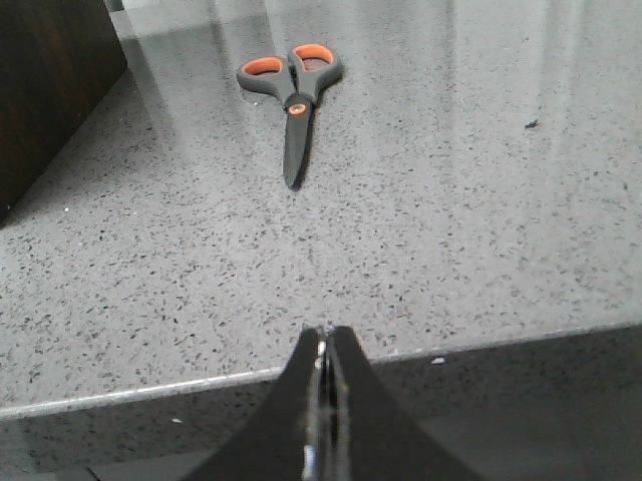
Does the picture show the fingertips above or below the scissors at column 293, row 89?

The fingertips appear below the scissors at column 293, row 89 in the picture.

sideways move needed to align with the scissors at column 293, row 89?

For the scissors at column 293, row 89: 0.019 m to the left.

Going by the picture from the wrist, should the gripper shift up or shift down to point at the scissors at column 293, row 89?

That's a move up.

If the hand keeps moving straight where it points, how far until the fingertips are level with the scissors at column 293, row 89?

Around 0.255 m forward.

